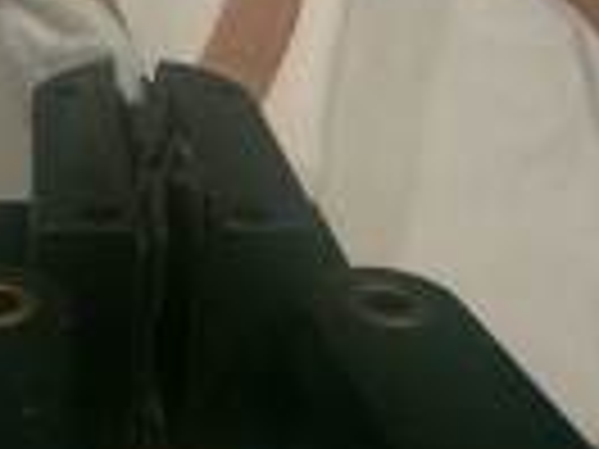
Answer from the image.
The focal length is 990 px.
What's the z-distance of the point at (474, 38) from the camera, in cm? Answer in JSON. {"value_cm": 24.7}
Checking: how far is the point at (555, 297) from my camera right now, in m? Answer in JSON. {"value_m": 0.217}
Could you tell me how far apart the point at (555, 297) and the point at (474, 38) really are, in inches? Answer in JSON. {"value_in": 2.6}
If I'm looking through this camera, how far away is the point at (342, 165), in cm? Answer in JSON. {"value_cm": 22.5}
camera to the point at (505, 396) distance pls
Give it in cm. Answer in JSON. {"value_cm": 7.0}
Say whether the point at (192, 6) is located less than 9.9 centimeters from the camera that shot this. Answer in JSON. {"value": false}
